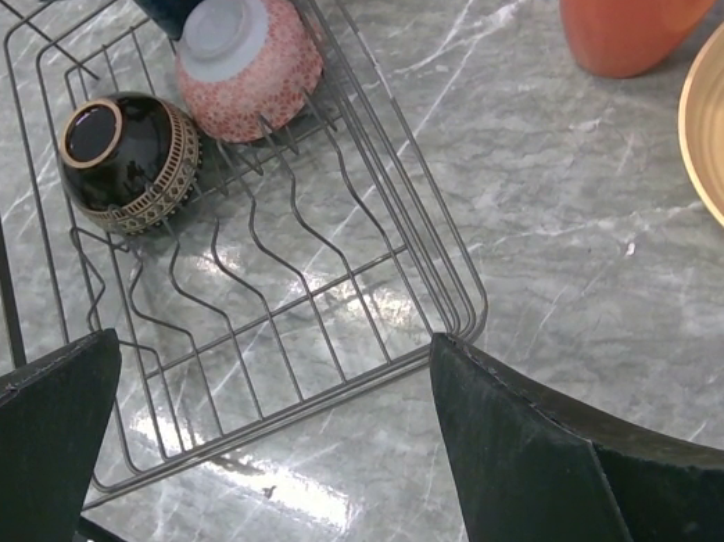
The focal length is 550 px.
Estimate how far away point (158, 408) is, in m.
0.404
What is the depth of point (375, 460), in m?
0.339
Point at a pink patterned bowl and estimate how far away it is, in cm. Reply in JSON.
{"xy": [247, 57], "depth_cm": 36.0}
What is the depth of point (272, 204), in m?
0.411
